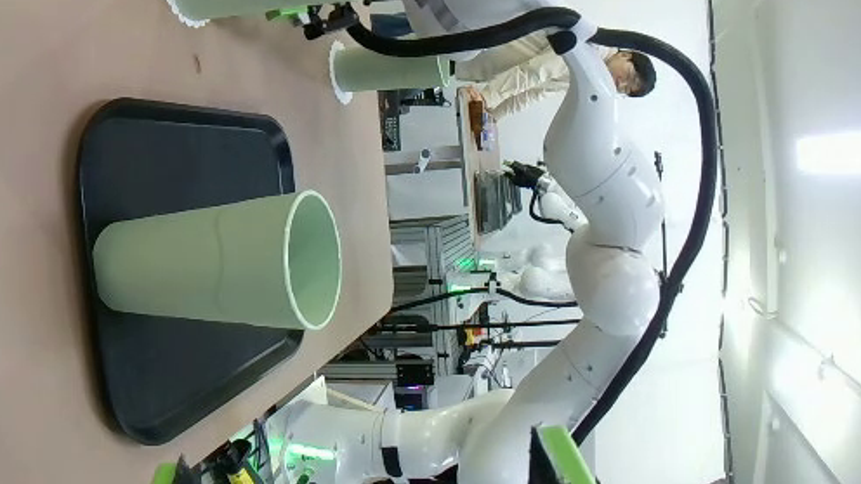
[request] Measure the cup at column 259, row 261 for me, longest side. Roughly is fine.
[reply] Roughly 17 cm.
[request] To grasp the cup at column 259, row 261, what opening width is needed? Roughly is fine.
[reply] About 7 cm across.
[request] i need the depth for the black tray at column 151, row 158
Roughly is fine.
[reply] Close to 49 cm.
